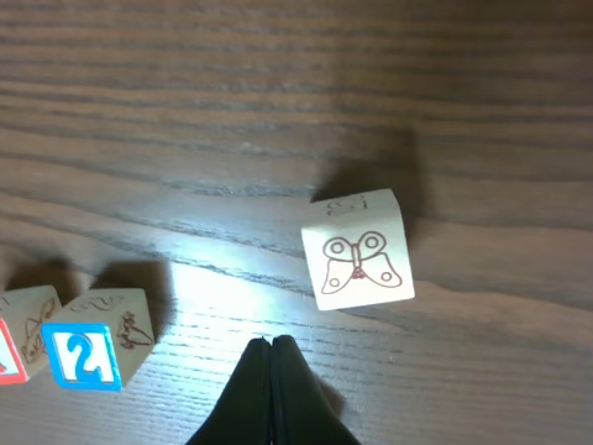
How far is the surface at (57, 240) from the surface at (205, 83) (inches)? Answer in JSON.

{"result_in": 3.8}

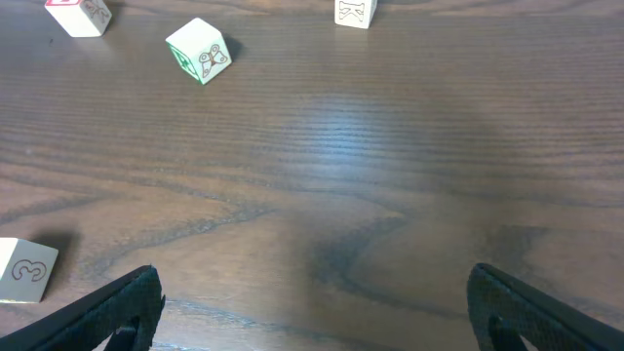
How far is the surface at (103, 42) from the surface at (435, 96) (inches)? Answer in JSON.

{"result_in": 11.0}

